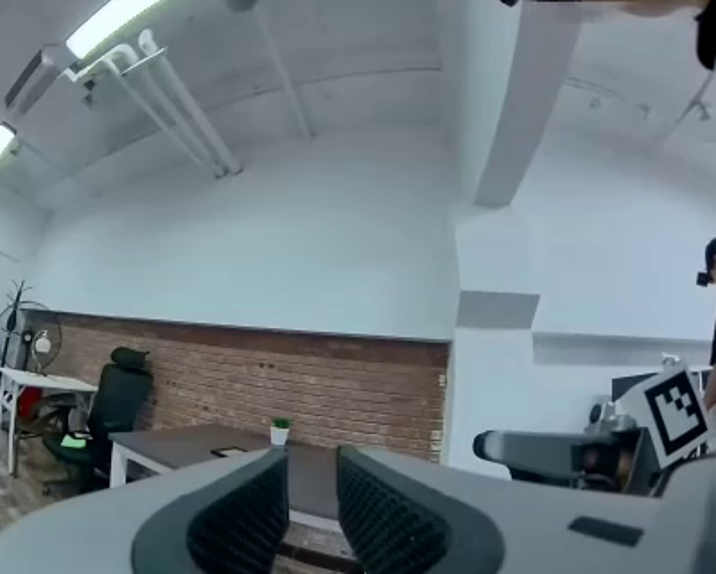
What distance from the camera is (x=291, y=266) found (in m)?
1.722

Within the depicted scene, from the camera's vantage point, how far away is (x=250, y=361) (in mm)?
1654

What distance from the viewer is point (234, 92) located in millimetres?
1821

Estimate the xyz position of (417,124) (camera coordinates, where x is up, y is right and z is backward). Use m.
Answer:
(1.305, 0.499, -2.067)

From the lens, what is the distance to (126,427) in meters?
1.196

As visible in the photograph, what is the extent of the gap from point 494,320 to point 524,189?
2.842 feet

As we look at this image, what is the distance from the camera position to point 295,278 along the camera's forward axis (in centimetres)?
168.2

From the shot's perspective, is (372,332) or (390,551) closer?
(390,551)

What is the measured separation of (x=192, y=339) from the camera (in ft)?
5.828

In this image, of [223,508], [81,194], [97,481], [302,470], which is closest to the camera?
[223,508]

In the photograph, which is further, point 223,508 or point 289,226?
point 289,226

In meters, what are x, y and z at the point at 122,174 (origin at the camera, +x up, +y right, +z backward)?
(1.450, -2.710, -2.428)

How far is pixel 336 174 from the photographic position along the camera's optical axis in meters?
1.964

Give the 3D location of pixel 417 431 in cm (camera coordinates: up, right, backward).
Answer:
(-79.2, 35.0, -138.2)

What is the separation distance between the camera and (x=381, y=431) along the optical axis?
4.604 ft

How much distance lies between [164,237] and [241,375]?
4.853 feet

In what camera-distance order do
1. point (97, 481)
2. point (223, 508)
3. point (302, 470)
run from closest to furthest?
point (223, 508) → point (302, 470) → point (97, 481)

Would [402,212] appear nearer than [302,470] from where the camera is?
No

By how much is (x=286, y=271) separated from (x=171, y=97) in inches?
60.61

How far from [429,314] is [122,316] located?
243.6 centimetres

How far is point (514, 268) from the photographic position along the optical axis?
51.14 inches

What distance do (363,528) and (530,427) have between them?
148.6 centimetres

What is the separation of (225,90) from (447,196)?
1.925 meters
